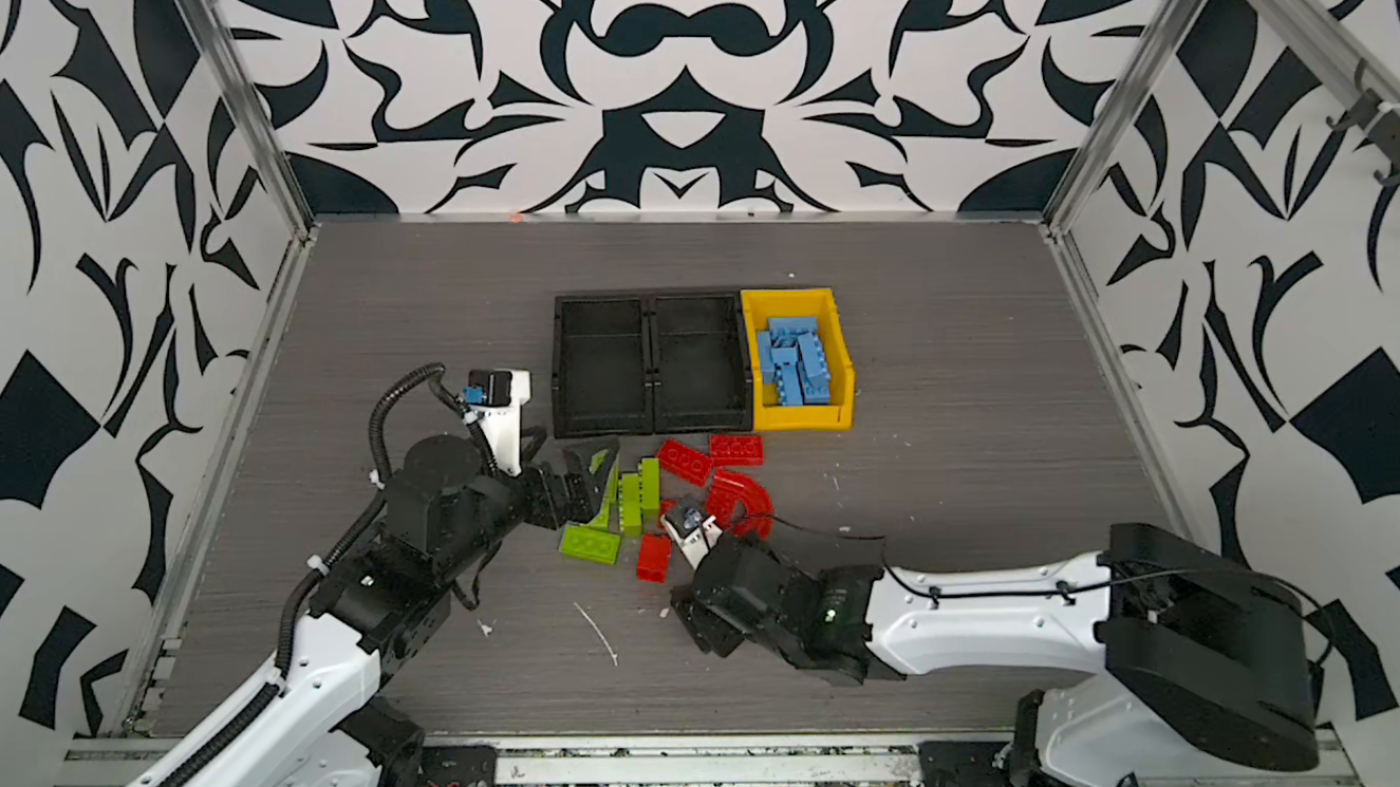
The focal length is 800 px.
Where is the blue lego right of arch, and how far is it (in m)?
(815, 387), 1.024 m
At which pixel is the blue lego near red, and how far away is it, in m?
(810, 357), 1.016 m
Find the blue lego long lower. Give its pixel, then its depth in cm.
(780, 358), 102.9 cm
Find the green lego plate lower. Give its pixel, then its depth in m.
(582, 543), 0.907 m
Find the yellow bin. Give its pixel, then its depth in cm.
(769, 415), 97.8 cm
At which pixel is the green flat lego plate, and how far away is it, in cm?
(611, 516), 91.5 cm
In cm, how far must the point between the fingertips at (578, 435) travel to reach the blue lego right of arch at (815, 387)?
36.8
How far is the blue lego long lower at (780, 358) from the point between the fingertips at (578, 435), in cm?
34.4
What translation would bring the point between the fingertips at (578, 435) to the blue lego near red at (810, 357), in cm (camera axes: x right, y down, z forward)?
27.6, -6.2, 22.6
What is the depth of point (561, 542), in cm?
90.5
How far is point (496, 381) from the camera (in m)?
0.687
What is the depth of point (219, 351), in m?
1.071
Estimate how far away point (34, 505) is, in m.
0.745
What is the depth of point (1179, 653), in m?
0.440
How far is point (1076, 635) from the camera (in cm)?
47.5
